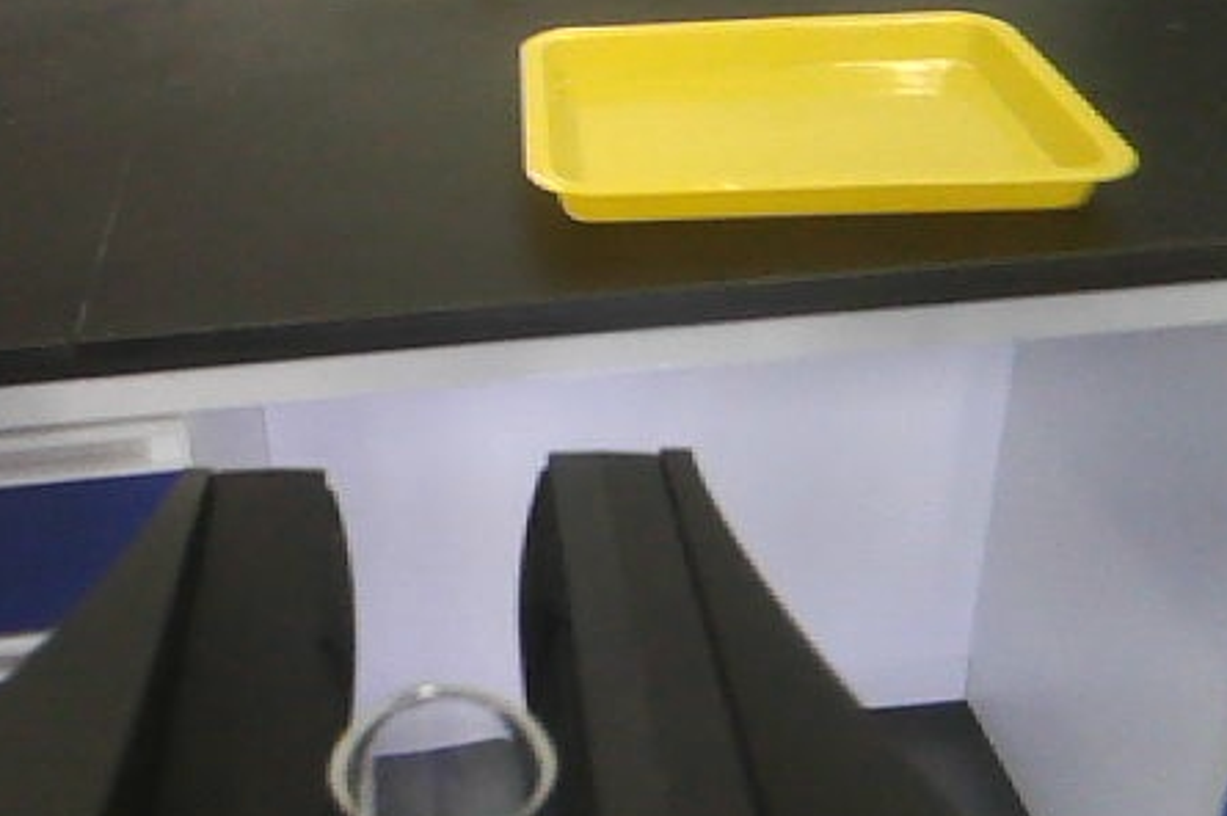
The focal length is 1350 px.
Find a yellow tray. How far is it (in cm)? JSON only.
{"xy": [891, 111], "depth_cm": 89.8}
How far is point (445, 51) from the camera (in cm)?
103.9
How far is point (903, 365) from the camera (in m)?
1.204
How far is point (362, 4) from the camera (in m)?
1.151
